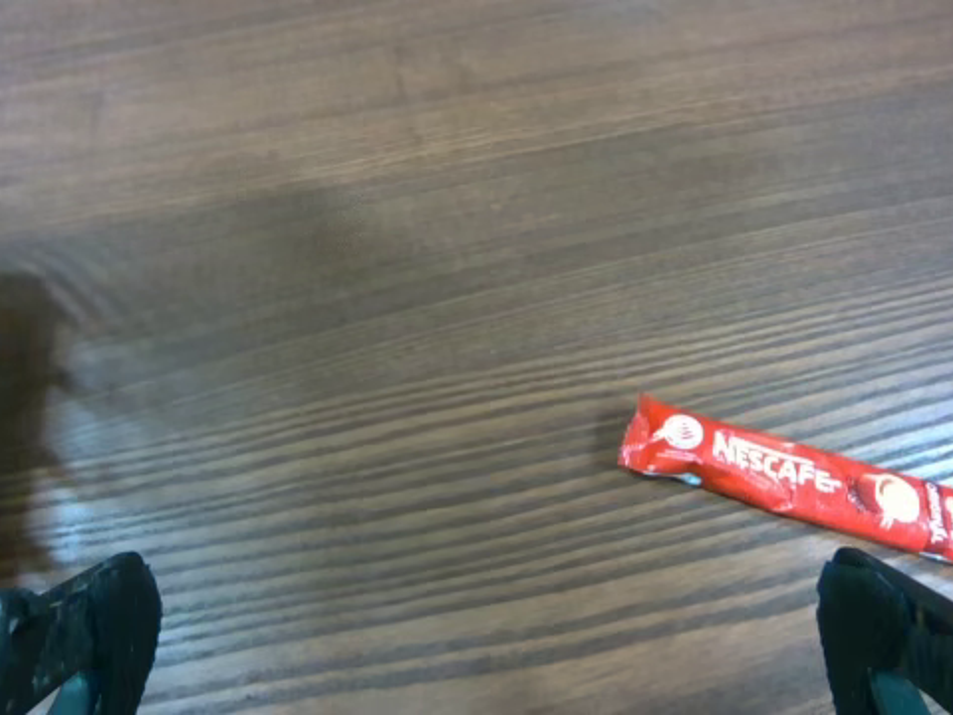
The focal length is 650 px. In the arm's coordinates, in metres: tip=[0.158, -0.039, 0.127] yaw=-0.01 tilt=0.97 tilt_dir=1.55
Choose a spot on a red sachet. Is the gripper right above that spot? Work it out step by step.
Red sachet: at (934, 519)
Where the gripper would land: (479, 661)
Error right in the picture ≈ 0.170 m
Error up in the picture ≈ 0.049 m
Picture right, in the arm's axes = (cos(yaw), sin(yaw)) = (cos(-0.01), sin(-0.01)) = (1.000, -0.010)
Picture up, in the arm's axes = (-sin(yaw), cos(yaw)) = (0.010, 1.000)
Move = error right * picture right + error up * picture up = 0.170 * (1.000, -0.010) + 0.049 * (0.010, 1.000) = (0.170, 0.047) m
New position = tip + move = (0.158, -0.039) + (0.170, 0.047) = (0.328, 0.008) m
Length of the move = sqrt(0.170^2 + 0.047^2) = 0.176 m
Lined up (within 0.02 m)? 0.176 >= 0.02, so no
